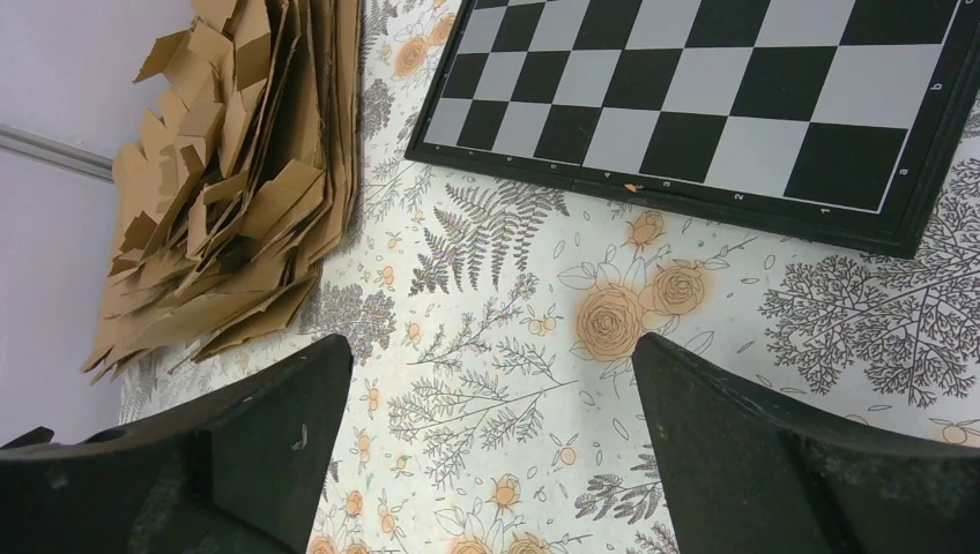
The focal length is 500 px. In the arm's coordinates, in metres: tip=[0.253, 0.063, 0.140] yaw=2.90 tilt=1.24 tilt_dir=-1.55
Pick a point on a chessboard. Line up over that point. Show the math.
Chessboard: at (764, 114)
Where the gripper would land: (658, 376)
Gap right in the image ≈ 0.069 m
Gap up in the image ≈ 0.115 m
Image right, in the arm's axes = (cos(yaw), sin(yaw)) = (cos(2.90), sin(2.90)) = (-0.971, 0.239)
Image up, in the arm's axes = (-sin(yaw), cos(yaw)) = (-0.239, -0.971)
Move = gap right · image right + gap up · image up = 0.069 · (-0.971, 0.239) + 0.115 · (-0.239, -0.971) = (-0.094, -0.095) m
New position = tip + move = (0.253, 0.063) + (-0.094, -0.095) = (0.159, -0.032) m
Length of the move = √((-0.094)² + (-0.095)²) = 0.134 m
Already lined up (within 0.02 m)? 0.134 ≥ 0.02, so no
